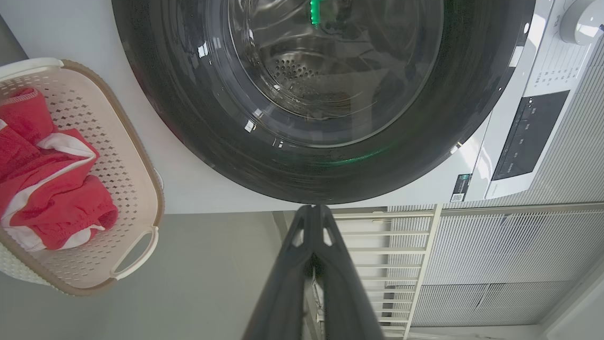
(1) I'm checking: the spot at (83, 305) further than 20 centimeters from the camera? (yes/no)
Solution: yes
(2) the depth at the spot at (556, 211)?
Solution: around 167.2 centimeters
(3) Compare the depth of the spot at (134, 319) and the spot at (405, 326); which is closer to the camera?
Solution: the spot at (134, 319)
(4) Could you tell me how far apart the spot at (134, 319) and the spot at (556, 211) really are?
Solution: around 245.5 centimeters
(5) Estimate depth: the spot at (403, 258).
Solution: around 208.7 centimeters
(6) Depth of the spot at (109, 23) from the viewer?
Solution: around 37.4 centimeters
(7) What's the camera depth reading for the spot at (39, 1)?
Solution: around 36.5 centimeters
